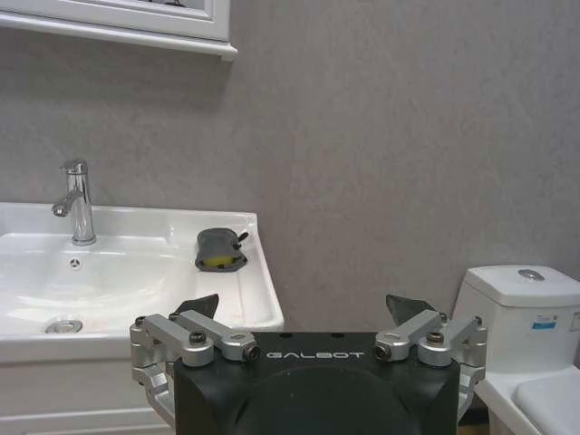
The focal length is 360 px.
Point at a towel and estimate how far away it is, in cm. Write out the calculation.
Position in the image: (219, 249)
Opposite edges: (197, 249), (240, 250)
Span in the image = √((240 - 197)² + (250 - 249)²) = 43 px
True span ≈ 9.6 cm
Depth = focal length · true span / span in the image = 360 · 9.6 / 43 = 80.4 cm
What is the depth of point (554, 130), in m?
1.034
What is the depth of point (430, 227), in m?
1.062
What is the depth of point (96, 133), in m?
0.818
